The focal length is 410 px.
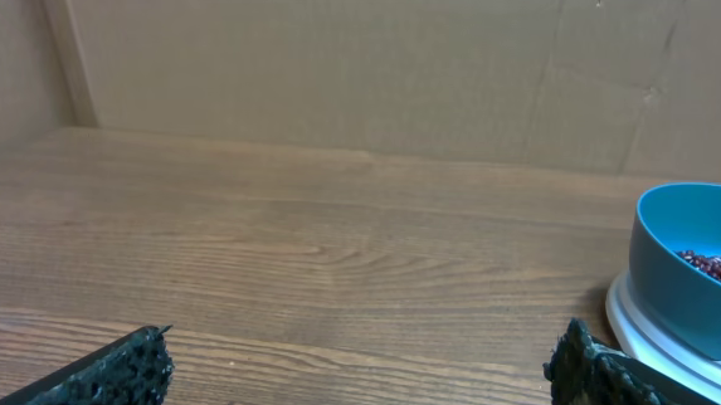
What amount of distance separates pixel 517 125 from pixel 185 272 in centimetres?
46.9

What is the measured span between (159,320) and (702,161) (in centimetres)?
71.4

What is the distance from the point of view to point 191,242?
0.40 m

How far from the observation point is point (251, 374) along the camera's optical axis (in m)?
0.27

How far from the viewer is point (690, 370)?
257 mm

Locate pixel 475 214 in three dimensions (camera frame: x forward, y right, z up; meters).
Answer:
(0.463, 0.131, -0.014)

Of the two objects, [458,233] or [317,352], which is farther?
[458,233]

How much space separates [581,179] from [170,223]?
52.0 centimetres

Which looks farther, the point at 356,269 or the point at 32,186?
the point at 32,186

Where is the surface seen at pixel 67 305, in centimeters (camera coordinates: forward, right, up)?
(32.4, -23.1, -8.1)

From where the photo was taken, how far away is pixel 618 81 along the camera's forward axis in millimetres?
534

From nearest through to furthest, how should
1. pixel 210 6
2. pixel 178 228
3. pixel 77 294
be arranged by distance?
pixel 77 294 → pixel 178 228 → pixel 210 6

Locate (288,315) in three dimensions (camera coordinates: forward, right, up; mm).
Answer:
(322, -56, -89)

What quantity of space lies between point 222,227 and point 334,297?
157 millimetres

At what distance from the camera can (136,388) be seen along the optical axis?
0.09 metres

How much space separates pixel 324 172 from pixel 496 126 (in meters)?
0.26

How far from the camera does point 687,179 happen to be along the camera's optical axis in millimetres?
571

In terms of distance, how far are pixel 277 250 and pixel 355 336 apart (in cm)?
12.9

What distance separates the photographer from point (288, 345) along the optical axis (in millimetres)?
296

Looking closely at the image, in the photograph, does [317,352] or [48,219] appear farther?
[48,219]

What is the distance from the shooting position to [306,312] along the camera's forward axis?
0.33 metres

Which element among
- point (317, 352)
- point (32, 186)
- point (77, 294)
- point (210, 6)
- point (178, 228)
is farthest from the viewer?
point (210, 6)

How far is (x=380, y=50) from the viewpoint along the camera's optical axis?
1.805 feet
